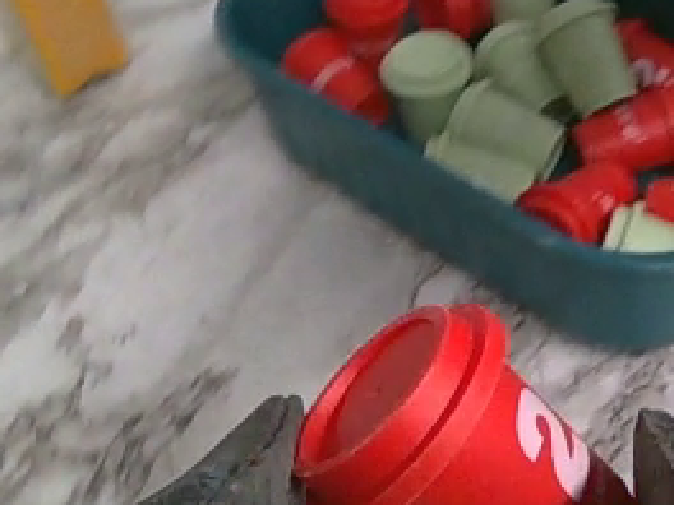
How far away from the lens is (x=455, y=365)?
12.4cm

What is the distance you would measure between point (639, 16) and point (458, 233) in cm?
15.0

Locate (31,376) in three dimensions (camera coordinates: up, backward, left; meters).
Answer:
(-0.046, -0.388, 0.111)

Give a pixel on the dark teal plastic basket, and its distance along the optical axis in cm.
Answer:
(516, 266), 33.9 cm

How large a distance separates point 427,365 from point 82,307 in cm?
30.4

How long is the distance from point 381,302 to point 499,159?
72mm

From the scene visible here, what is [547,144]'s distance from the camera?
1.278 feet

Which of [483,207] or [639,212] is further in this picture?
[639,212]

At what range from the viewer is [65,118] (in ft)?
1.606

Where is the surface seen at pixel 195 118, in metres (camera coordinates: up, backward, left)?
(0.061, -0.476, 0.063)

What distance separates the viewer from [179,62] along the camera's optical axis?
0.507 metres

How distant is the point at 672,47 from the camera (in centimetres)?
42.0

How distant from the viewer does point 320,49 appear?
43.7 cm

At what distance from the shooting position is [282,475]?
11.3 centimetres

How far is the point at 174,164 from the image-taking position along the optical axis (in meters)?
0.456

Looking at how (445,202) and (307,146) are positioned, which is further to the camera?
(307,146)

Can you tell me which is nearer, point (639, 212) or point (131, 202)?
point (639, 212)

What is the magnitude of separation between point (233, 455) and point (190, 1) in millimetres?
452
